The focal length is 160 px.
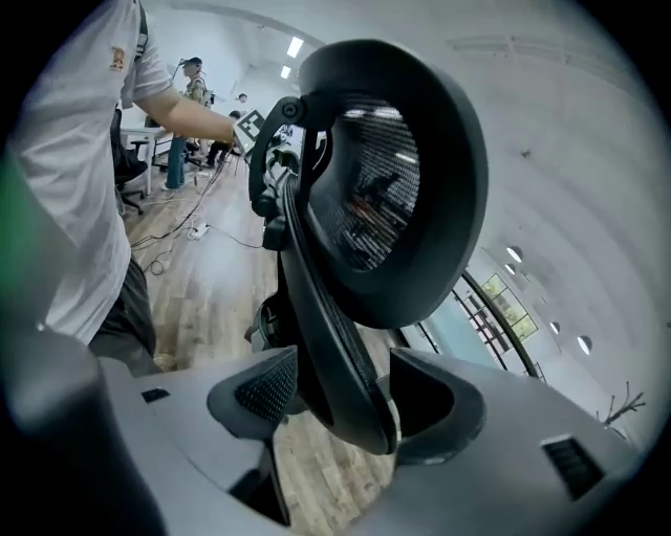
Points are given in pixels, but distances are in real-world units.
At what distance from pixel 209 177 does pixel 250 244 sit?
6.195 ft

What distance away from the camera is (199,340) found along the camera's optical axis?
79.9cm

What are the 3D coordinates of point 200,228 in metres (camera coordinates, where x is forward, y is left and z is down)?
(1.376, 1.485, -0.441)

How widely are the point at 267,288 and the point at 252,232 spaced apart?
0.844 m

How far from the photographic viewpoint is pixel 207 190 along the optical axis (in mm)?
1828

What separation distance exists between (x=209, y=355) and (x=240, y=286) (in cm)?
62.7

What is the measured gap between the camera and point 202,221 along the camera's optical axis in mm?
1451

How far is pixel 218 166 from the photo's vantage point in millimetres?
2531

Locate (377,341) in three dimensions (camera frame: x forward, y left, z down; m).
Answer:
(1.687, -0.456, 0.828)

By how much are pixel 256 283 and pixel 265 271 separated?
0.614 ft

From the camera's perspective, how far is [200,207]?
1566 mm

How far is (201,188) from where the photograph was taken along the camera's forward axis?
1799 mm

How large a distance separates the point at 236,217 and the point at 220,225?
0.999 ft

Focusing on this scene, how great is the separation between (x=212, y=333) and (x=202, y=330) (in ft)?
0.232

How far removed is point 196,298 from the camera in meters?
0.957

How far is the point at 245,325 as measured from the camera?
106.1 centimetres

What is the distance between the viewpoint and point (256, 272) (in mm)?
1441

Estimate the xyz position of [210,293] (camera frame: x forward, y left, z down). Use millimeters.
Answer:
(1049, 1009, 193)
